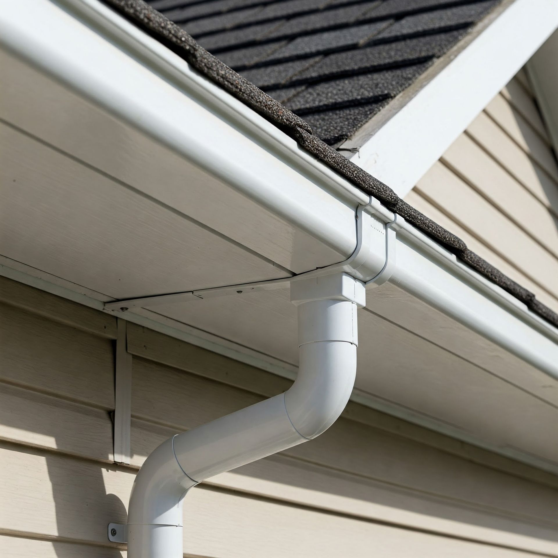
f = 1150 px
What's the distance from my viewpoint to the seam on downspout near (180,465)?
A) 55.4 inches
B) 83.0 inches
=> A) 55.4 inches
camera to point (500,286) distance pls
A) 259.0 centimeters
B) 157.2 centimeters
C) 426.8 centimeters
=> B) 157.2 centimeters
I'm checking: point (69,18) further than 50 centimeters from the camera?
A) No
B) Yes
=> B) Yes
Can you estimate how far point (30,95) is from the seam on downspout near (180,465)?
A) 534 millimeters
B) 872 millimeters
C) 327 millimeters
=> A) 534 millimeters
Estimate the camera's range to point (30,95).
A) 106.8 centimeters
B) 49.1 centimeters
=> A) 106.8 centimeters
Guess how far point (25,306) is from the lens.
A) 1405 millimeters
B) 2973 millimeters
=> A) 1405 millimeters
